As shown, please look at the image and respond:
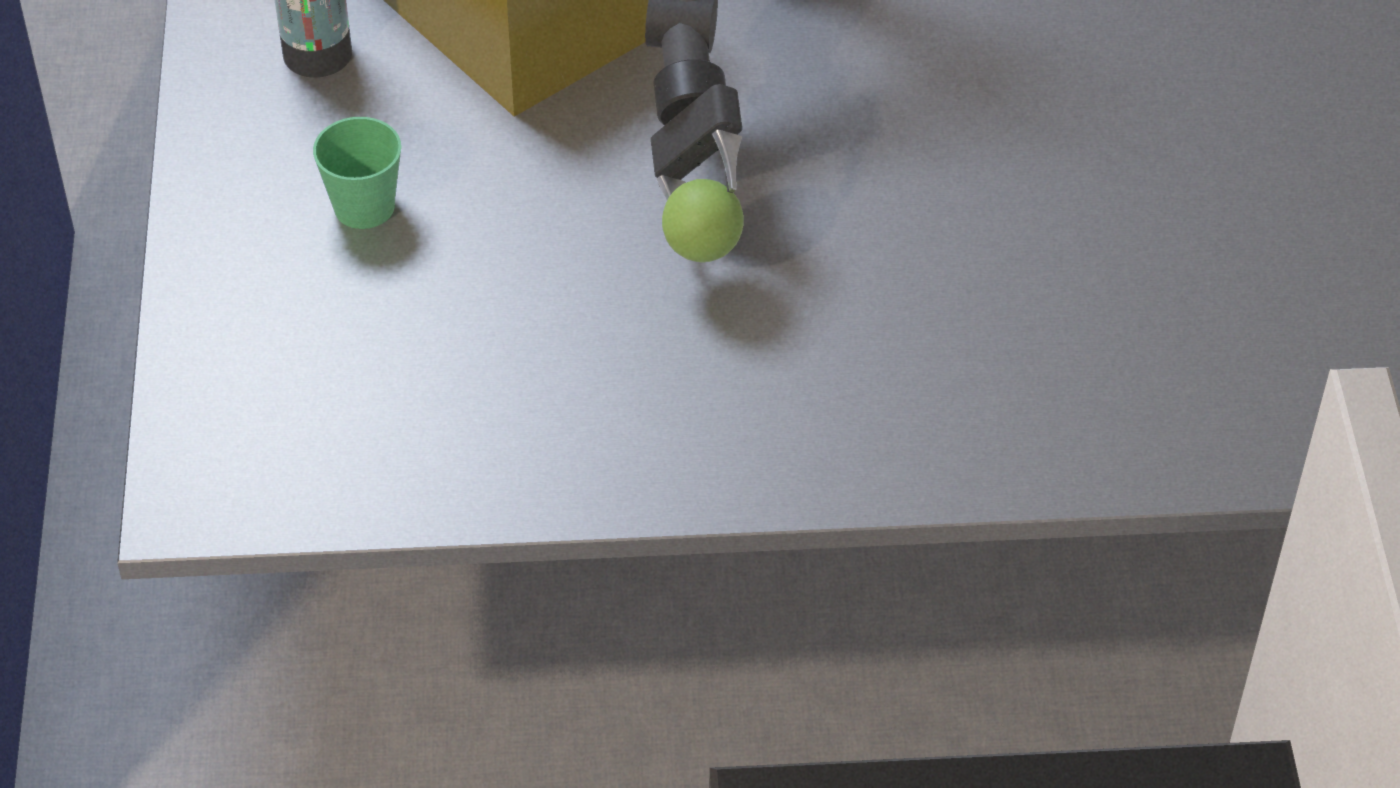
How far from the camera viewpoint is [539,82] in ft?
10.11

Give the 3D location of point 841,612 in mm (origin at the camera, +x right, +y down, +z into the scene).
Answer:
(169, 261, 3435)

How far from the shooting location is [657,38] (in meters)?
2.97

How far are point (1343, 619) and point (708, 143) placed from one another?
89.6cm

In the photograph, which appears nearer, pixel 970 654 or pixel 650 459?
pixel 650 459

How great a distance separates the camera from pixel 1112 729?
131.16 inches

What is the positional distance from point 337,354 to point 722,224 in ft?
1.33

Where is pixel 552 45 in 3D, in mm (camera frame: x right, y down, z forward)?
(-157, -370, 3058)

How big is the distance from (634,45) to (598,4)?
10.1 centimetres

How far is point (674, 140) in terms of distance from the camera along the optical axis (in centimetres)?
293.0

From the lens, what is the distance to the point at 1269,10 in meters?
3.20

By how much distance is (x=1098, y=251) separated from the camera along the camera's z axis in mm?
2969

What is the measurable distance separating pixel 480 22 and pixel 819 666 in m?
0.88

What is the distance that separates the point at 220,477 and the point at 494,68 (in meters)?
0.57

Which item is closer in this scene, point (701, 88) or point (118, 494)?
point (701, 88)

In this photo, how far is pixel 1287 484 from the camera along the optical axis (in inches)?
109.26

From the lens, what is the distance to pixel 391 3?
10.473 feet

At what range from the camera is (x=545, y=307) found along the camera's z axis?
291.5 centimetres

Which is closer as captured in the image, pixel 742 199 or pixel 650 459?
pixel 650 459

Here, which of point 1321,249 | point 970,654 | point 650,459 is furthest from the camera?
point 970,654

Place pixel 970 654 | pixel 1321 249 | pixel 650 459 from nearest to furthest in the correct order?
pixel 650 459, pixel 1321 249, pixel 970 654

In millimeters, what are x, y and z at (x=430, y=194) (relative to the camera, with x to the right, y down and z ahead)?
(-282, -209, 3016)

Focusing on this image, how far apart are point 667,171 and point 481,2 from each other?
274mm
